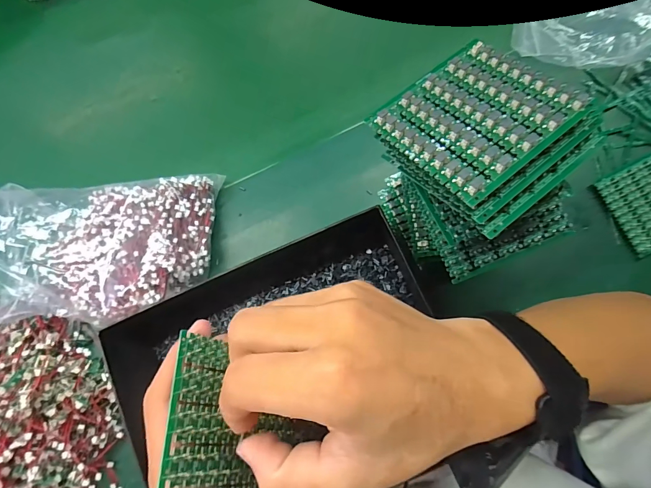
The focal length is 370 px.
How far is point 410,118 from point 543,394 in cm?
15.3

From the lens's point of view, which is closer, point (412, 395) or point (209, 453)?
point (412, 395)

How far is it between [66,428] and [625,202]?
55.3cm

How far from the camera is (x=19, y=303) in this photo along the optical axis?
339 mm

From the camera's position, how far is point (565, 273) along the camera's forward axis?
338 mm

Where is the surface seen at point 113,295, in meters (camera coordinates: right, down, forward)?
(-0.186, 0.046, 0.338)

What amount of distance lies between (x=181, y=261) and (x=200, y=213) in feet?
0.159

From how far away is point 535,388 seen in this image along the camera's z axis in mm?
161

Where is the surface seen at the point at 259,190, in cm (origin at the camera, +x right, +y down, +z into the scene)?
(-6.6, -5.5, 38.6)

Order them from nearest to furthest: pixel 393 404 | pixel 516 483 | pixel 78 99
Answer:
pixel 393 404, pixel 516 483, pixel 78 99

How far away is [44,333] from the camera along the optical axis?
1.243 feet

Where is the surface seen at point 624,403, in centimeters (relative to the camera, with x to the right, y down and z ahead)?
(20.7, 11.0, 23.9)

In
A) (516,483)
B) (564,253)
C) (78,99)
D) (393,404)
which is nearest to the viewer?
(393,404)

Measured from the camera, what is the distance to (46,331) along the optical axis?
1.246ft

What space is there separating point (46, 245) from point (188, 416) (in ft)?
0.769

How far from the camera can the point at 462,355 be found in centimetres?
15.8

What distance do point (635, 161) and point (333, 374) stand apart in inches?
15.22

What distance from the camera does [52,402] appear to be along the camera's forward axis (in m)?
0.344

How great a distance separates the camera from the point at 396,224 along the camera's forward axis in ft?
1.039

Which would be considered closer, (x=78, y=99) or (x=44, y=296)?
(x=44, y=296)

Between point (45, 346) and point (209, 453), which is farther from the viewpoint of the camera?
point (45, 346)

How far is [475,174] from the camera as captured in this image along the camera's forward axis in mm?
173

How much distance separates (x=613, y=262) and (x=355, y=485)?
32.8 centimetres
